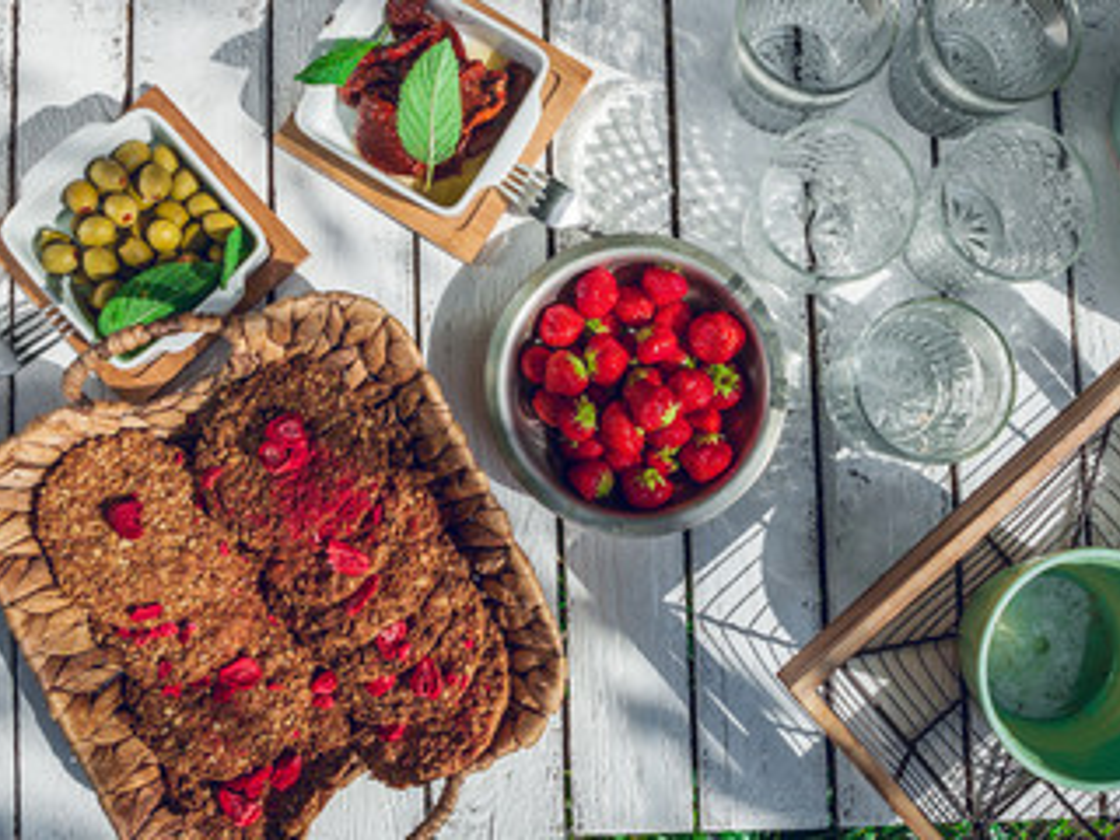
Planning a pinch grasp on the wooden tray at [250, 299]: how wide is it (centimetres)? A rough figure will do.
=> approximately 12 cm
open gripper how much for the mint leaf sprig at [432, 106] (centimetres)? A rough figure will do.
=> approximately 3 cm
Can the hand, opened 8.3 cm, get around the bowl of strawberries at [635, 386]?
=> no
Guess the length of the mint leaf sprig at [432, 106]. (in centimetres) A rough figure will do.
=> approximately 7 cm
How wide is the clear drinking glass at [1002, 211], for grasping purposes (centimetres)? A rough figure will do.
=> approximately 8 cm
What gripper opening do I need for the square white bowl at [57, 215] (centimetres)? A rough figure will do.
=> approximately 11 cm
